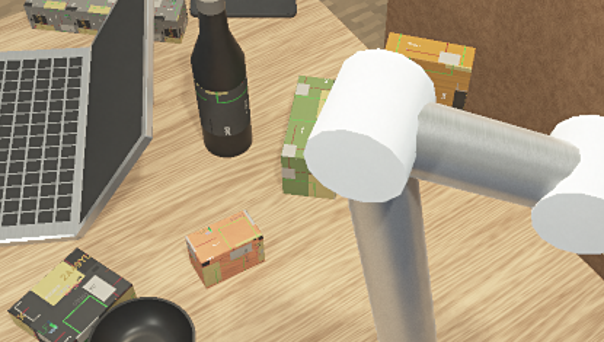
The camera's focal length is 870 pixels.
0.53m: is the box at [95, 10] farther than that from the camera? yep
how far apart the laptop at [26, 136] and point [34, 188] about 0.084m
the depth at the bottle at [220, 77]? about 0.979m
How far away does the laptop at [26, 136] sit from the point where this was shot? about 1.096m
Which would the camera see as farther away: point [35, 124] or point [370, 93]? point [35, 124]
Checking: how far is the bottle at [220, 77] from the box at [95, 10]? about 0.298m
